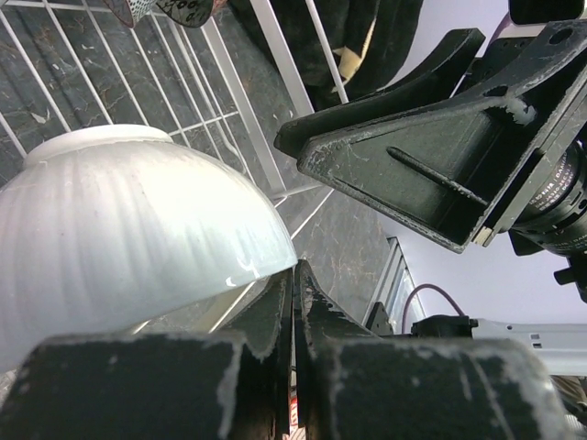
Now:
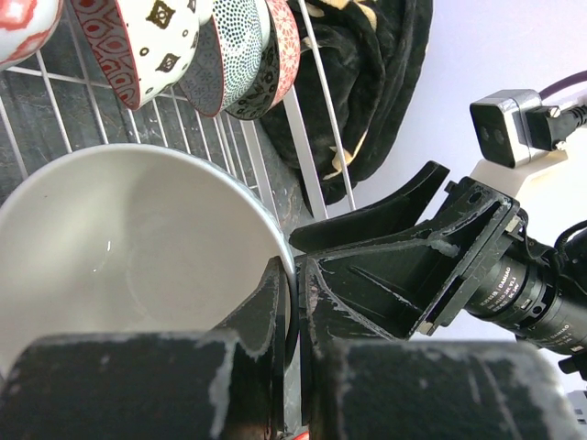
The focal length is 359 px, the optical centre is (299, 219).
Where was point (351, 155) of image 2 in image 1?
[359, 56]
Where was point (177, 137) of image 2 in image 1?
[128, 65]
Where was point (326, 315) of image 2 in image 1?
on the gripper
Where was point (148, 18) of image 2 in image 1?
out of view
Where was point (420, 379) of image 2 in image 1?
on the gripper
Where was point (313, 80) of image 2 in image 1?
out of view
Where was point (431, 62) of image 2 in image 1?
out of view
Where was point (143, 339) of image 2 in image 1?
on the gripper
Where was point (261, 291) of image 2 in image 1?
on the gripper
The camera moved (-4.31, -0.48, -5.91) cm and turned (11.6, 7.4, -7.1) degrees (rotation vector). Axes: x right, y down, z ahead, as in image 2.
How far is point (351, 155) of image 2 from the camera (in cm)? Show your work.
Same point in image 1: (359, 56)
Lens distortion: small
Corrected for the turn = (359, 56) rotated by (-11.6, -7.4, 7.1) degrees = (324, 144)
Shift in x = 324 − 351 = -27 px
Pixels from centre = 324 − 299 = 25 px
Depth = (focal length × move right − pixels from centre × move ahead) / shift = (359 × (-4.31) − 25 × (-5.91)) / (-27) = (-1547.29 − (-147.75)) / (-27) = -1399.54 / (-27) = 51.8 cm
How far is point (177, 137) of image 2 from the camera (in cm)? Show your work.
Same point in image 1: (128, 65)
Lens distortion: small
Corrected for the turn = (128, 65) rotated by (-11.6, -7.4, 7.1) degrees = (98, 116)
Shift in x = 98 − 177 = -79 px
Pixels from centre = 98 − 299 = -201 px
Depth = (focal length × move right − pixels from centre × move ahead) / shift = (359 × (-4.31) − (-201) × (-5.91)) / (-79) = (-1547.29 − 1187.91) / (-79) = -2735.2 / (-79) = 34.6 cm
